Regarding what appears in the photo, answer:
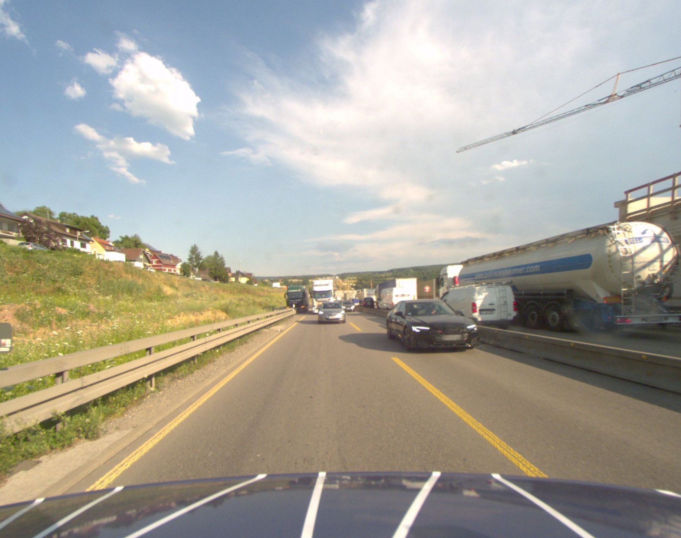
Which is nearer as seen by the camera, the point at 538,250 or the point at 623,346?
the point at 623,346

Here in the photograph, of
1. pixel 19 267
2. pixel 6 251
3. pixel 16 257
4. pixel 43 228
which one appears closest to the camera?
pixel 19 267

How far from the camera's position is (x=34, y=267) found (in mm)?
27325

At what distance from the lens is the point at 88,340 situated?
29.3 ft

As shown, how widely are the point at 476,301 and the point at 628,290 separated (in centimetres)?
444

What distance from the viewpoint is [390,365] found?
8.09 m

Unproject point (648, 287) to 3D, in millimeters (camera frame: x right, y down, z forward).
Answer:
(9180, 603, 10612)

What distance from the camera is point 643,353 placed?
895 cm

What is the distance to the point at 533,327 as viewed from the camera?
14590 millimetres

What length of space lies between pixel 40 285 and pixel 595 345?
3293cm

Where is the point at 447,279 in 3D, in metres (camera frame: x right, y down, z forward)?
(7.59, 0.87, 24.57)

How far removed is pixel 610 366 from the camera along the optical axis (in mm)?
6030

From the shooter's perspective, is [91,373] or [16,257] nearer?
[91,373]

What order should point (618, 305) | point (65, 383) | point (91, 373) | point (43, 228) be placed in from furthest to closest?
1. point (43, 228)
2. point (618, 305)
3. point (91, 373)
4. point (65, 383)

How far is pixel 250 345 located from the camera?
12.1 metres

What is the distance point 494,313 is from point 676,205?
1048cm

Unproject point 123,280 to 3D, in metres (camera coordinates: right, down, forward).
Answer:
(-24.35, 1.36, 36.53)

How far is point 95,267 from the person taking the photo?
35.3m

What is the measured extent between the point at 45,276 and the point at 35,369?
28.1m

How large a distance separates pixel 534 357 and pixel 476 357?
4.38 feet

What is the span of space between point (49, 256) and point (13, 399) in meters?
36.7

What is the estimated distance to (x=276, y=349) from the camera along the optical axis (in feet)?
36.5

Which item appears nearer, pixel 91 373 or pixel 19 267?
pixel 91 373
